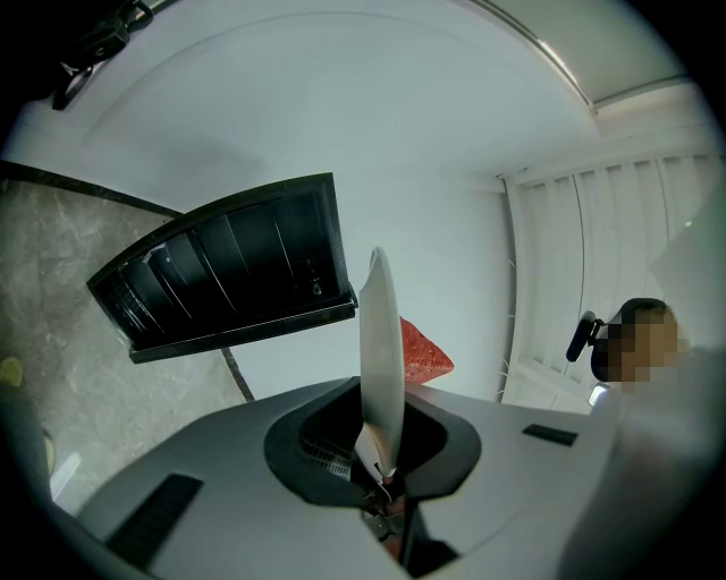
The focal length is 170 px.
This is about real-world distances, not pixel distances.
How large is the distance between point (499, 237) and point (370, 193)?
1.236 metres

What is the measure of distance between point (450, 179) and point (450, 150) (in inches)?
15.76

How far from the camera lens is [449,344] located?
138.6 cm

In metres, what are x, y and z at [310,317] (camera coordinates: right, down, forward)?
(-0.174, 0.088, 0.505)

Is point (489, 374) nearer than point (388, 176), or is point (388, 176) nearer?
point (388, 176)

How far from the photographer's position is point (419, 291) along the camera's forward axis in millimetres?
1229

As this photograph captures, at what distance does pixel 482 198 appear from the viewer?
3.903 ft

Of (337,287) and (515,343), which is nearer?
(337,287)

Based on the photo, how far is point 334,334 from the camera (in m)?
1.165

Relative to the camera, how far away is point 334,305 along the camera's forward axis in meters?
0.518

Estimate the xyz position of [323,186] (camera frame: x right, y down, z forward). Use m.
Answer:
(-0.097, -0.231, 0.344)

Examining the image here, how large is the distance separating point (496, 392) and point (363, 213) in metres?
2.587

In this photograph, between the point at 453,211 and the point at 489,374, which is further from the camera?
the point at 489,374

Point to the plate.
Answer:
(378, 351)

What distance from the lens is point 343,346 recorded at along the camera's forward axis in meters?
1.195

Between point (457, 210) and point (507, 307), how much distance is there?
114.6 centimetres

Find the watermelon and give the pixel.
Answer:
(424,354)

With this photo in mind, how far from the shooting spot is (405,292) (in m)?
1.208

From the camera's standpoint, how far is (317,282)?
56.0 cm
